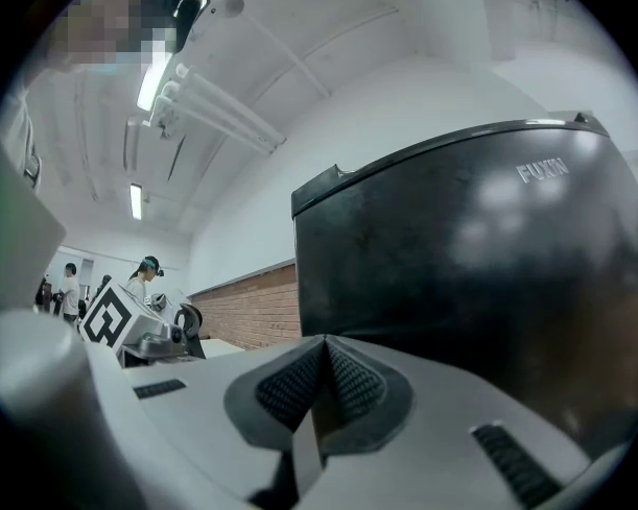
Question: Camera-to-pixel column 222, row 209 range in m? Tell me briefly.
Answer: Measured from the camera, pixel column 222, row 209 is 2.31m away.

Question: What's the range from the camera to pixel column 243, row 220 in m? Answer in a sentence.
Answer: The distance from the camera to pixel column 243, row 220 is 1.69m.

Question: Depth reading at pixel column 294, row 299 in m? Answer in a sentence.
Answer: In this image, the depth of pixel column 294, row 299 is roughly 1.16m.

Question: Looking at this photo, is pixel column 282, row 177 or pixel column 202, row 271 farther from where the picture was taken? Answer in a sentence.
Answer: Measured from the camera, the farther of pixel column 282, row 177 and pixel column 202, row 271 is pixel column 202, row 271.

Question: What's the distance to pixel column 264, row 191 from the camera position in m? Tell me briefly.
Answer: Measured from the camera, pixel column 264, row 191 is 1.51m away.

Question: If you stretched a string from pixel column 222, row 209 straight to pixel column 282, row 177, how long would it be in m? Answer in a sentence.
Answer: Going straight from pixel column 222, row 209 to pixel column 282, row 177 covers 1.54m.

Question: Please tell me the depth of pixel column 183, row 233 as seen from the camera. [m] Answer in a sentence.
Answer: The camera's distance to pixel column 183, row 233 comes out to 3.71m.

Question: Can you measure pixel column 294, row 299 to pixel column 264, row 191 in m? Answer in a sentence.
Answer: The distance from pixel column 294, row 299 to pixel column 264, row 191 is 1.11m.

